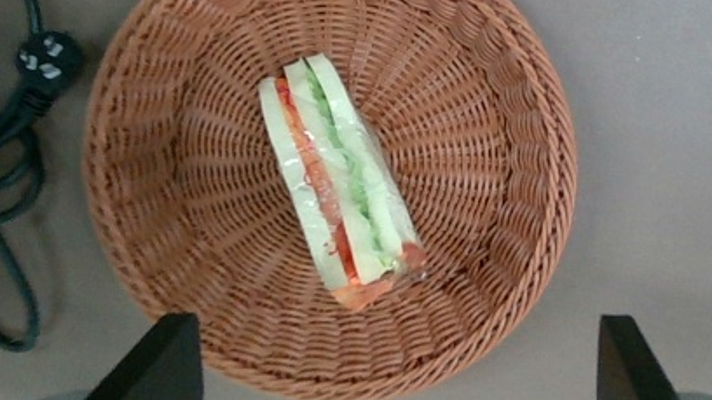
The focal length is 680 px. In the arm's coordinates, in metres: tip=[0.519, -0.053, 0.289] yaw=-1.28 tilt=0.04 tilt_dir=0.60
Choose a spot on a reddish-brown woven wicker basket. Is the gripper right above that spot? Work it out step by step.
Reddish-brown woven wicker basket: pixel (447, 72)
Spot straight below the gripper: (439, 136)
Offset right in the picture ≈ 0.005 m
Offset up in the picture ≈ 0.041 m
Picture right, in the arm's axes = (cos(yaw), sin(yaw)) = (cos(-1.28), sin(-1.28)) = (0.287, -0.958)
Picture up, in the arm's axes = (-sin(yaw), cos(yaw)) = (0.958, 0.287)
Move = offset right × picture right + offset up × picture up = 0.005 × (0.287, -0.958) + 0.041 × (0.958, 0.287) = (0.041, 0.007) m
Goal = tip + move = (0.519, -0.053) + (0.041, 0.007) = (0.560, -0.046) m
Length of the move = √(0.041² + 0.007²) = 0.042 m
Lined up (within 0.02 m)? 0.042 ≥ 0.02, so no
